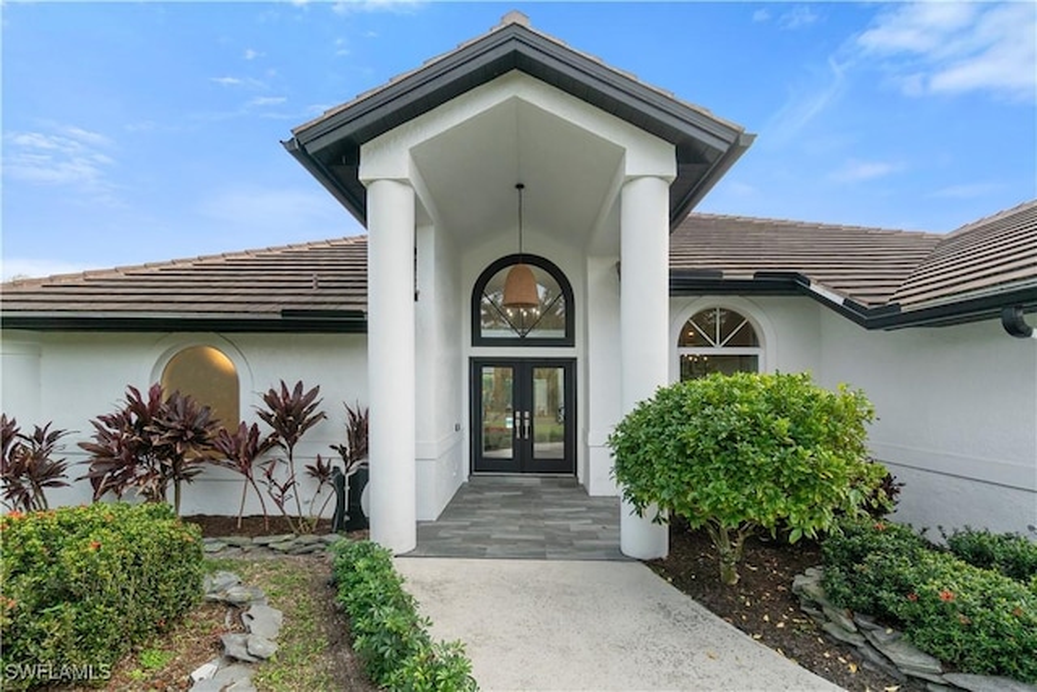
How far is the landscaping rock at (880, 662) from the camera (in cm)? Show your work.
Edges: (858, 646), (902, 680)
Real span: about 41.3 cm
Span in pixels = sqrt((902 - 858)^2 + (680 - 646)^2) = 56 px
Focal length: about 480 px
Depth = focal length * real span / span in pixels = 480 * 41.3 / 56 = 354.0 cm
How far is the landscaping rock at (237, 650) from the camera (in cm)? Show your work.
Edges: (221, 636), (259, 661)
Real span: about 31.9 cm
Span in pixels = sqrt((259 - 221)^2 + (661 - 636)^2) = 45 px
Depth = focal length * real span / span in pixels = 480 * 31.9 / 45 = 340.3 cm
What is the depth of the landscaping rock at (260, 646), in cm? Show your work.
Edges: (246, 639), (276, 651)
Real span: about 23.3 cm
Span in pixels = sqrt((276 - 246)^2 + (651 - 639)^2) = 32 px
Depth = focal length * real span / span in pixels = 480 * 23.3 / 32 = 349.5 cm
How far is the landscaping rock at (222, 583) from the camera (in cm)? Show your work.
Edges: (203, 588), (240, 577)
Real span: about 34.8 cm
Span in pixels = sqrt((240 - 203)^2 + (588 - 577)^2) = 39 px
Depth = focal length * real span / span in pixels = 480 * 34.8 / 39 = 428.3 cm
